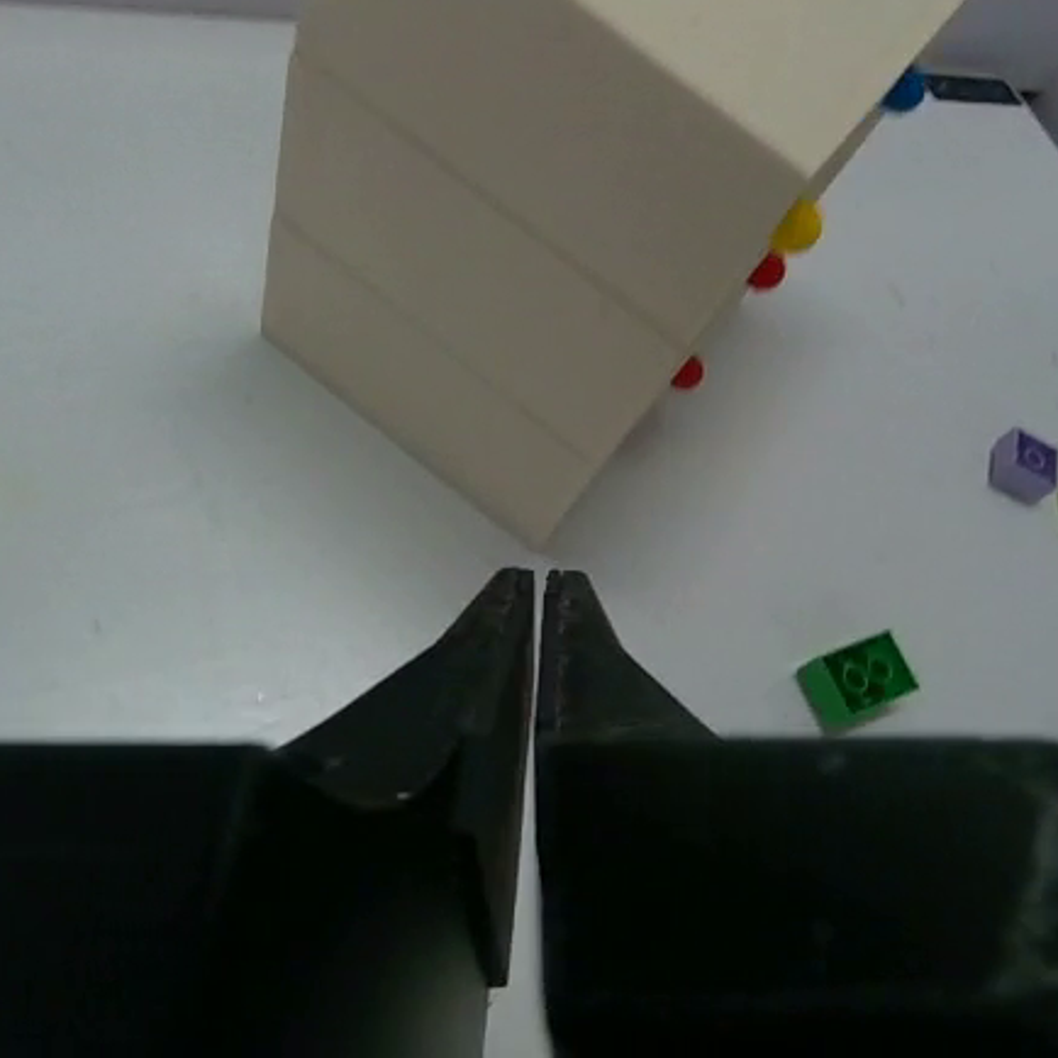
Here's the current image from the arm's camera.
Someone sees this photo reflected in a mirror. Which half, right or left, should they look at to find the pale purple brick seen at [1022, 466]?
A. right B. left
B
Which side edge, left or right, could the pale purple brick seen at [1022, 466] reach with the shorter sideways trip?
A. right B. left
A
